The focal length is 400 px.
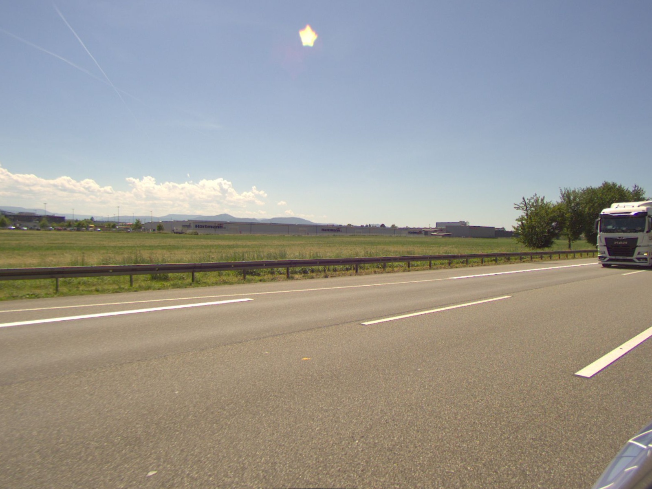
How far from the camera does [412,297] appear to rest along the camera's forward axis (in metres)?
10.3

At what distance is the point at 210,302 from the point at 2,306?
4412mm

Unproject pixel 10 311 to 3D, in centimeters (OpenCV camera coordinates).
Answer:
(-637, 130, 805)

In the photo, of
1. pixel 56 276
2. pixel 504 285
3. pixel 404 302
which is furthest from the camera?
pixel 504 285

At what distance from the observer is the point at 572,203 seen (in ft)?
180

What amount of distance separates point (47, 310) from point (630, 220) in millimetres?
29681

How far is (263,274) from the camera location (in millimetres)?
17197

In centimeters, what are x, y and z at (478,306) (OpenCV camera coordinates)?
(339, 132, 908)

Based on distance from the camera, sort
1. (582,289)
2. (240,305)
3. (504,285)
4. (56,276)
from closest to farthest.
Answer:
1. (240,305)
2. (56,276)
3. (582,289)
4. (504,285)

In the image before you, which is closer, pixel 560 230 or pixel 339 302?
pixel 339 302

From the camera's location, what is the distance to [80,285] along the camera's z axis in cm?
1321

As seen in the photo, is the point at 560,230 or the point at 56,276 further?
the point at 560,230

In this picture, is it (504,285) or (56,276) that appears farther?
(504,285)

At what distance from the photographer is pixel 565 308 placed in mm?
8955

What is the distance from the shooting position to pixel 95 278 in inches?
558

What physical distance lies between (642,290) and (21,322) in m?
15.4

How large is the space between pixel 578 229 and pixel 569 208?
26.0 ft

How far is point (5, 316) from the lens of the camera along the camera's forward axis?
7570 millimetres

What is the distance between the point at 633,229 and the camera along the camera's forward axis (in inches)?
914

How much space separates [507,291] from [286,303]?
21.6ft

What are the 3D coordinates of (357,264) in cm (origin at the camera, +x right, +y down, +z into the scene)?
(166, 102, 2139)

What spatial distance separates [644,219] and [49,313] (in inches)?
1129

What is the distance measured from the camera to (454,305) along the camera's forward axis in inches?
358
